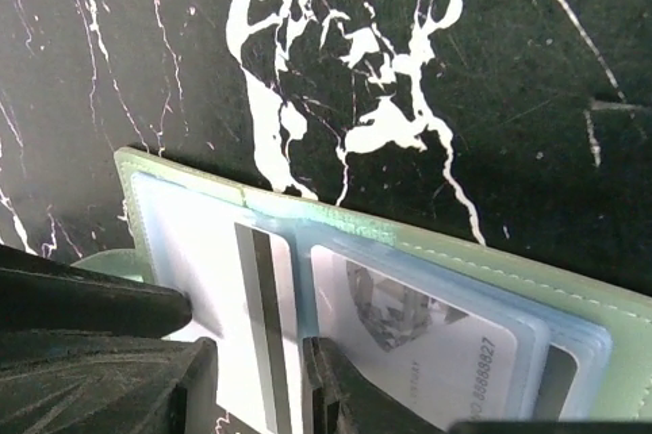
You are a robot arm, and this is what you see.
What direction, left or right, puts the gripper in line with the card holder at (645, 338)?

To center on the card holder at (645, 338), the arm must translate right.

